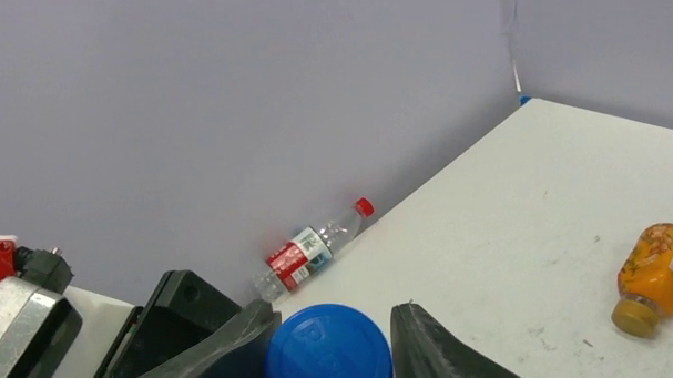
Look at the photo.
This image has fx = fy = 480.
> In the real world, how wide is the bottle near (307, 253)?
Roughly 0.062m
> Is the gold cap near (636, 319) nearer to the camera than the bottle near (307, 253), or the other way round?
The gold cap
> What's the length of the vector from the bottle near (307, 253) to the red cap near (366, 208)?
Roughly 0.124m
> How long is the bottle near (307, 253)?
Roughly 0.229m
